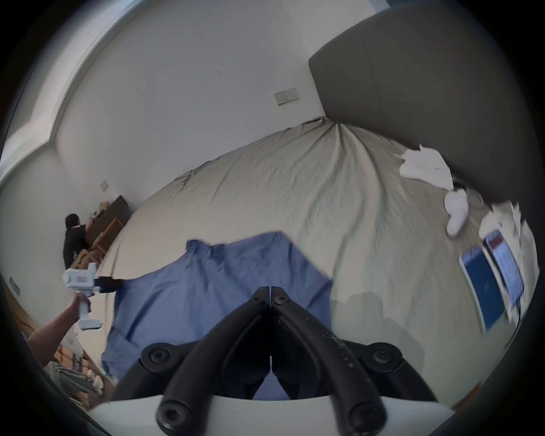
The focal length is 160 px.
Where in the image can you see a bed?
column 294, row 189
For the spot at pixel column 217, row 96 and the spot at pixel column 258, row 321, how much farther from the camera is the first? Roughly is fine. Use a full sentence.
Subtracting the depth of the spot at pixel column 258, row 321 from that of the spot at pixel column 217, row 96 gives 0.86 m.
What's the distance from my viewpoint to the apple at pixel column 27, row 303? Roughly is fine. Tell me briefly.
I can't spot any apple.
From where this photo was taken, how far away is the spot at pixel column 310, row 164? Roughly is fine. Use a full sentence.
From the viewpoint of this photo, the spot at pixel column 310, row 164 is 0.54 m away.
